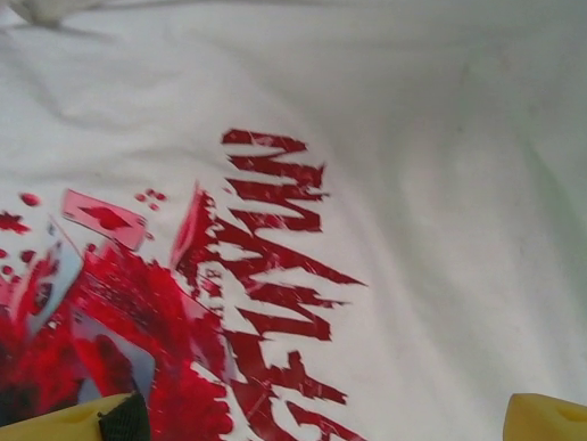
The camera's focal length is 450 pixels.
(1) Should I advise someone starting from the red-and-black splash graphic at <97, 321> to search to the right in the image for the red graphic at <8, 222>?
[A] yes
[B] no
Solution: B
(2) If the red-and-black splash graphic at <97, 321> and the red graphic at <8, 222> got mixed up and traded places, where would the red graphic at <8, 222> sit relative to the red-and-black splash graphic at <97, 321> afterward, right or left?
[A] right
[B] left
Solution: A
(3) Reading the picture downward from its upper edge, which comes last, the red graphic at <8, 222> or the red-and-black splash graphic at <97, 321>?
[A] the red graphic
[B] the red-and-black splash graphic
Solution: B
